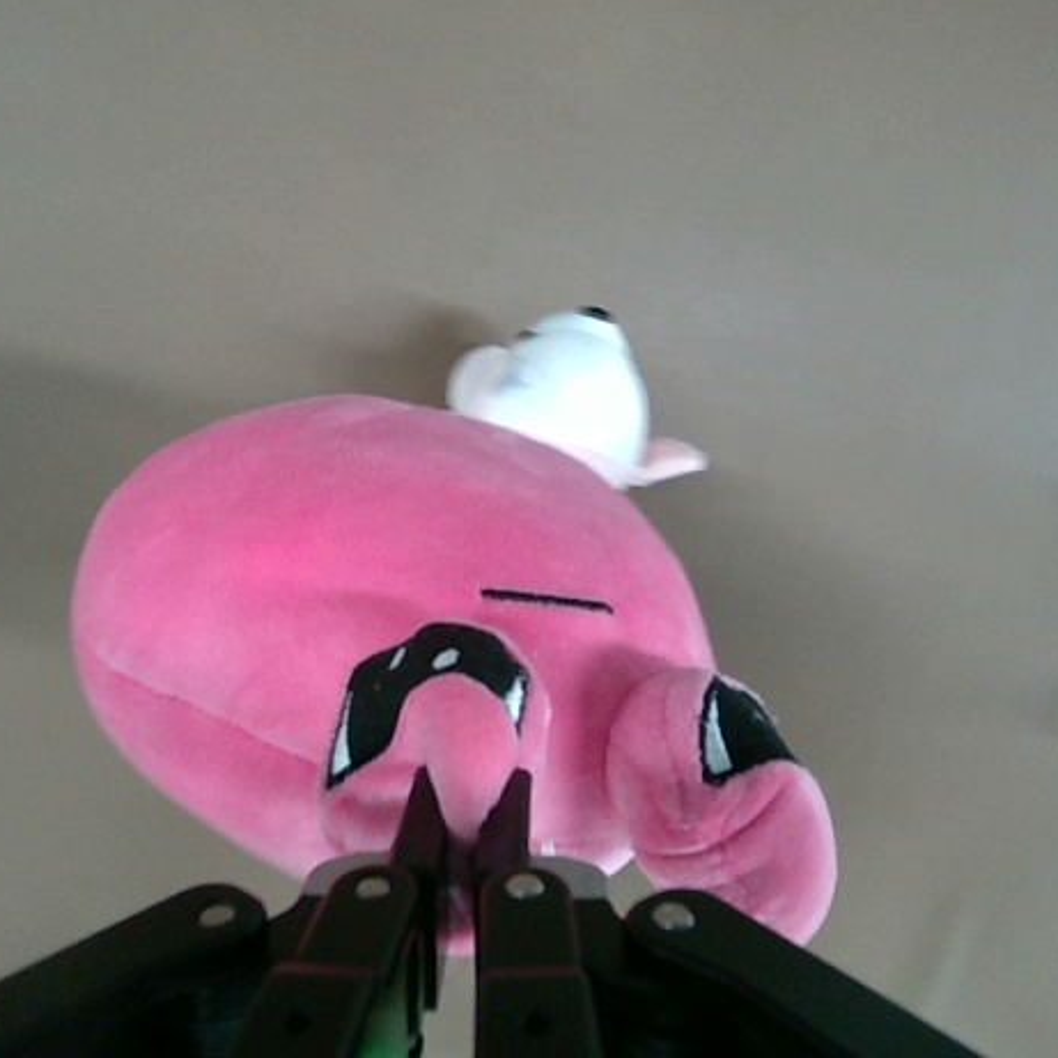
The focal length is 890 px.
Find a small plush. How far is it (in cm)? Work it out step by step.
Location: (343, 593)
Edge pixels: (75, 603), (749, 689)
Apparent size = √((749 − 75)² + (689 − 603)²) = 679 px
Physical size ≈ 15.0 cm
Depth = focal length × physical size / apparent size = 890 × 15.0 / 679 = 19.7 cm
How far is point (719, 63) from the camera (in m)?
0.588
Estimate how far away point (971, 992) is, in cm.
90.4
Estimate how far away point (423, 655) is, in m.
0.167
